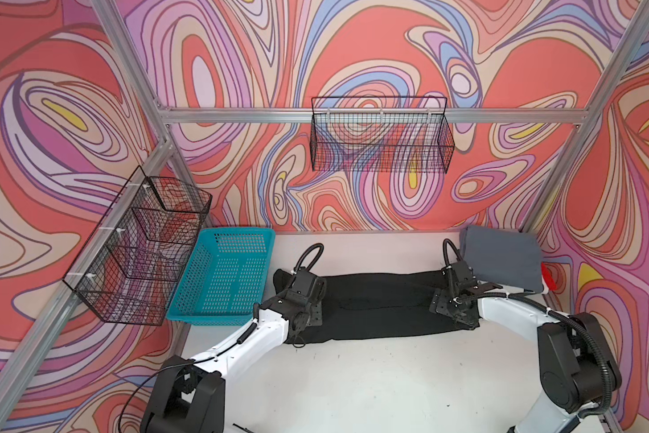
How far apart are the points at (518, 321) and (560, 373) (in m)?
0.116
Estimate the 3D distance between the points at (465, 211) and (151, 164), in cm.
102.6
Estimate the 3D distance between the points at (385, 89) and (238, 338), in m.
0.771
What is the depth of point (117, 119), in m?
0.788
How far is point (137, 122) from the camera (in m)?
0.858
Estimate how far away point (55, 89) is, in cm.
62.2
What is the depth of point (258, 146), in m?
1.024
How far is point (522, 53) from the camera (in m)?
0.835
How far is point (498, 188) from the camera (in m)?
1.155
